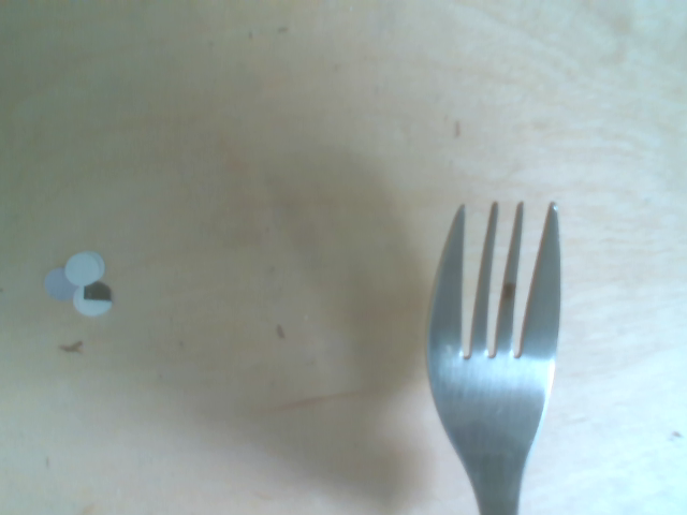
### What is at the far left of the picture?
A few small, pale, overlapping discs

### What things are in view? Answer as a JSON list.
["metal fork", "small round paper-like discs", "light wooden surface"]

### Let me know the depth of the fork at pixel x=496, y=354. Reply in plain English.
The range from the camera to the fork at pixel x=496, y=354 is 14.4 cm.

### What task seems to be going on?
No clear action is visible, but the gripper may be about to pick up a fork.

